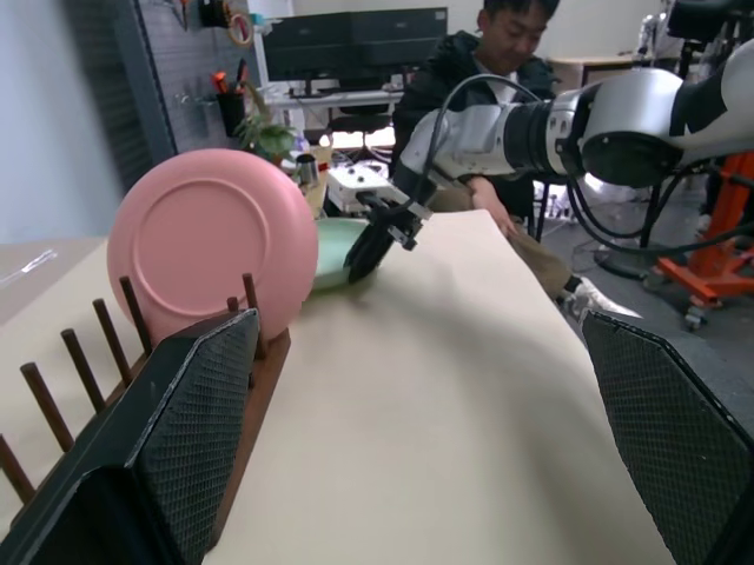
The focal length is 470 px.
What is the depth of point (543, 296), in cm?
48.3
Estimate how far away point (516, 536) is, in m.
0.260
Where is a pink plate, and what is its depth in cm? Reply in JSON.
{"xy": [213, 217], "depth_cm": 36.5}
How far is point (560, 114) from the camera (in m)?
0.357
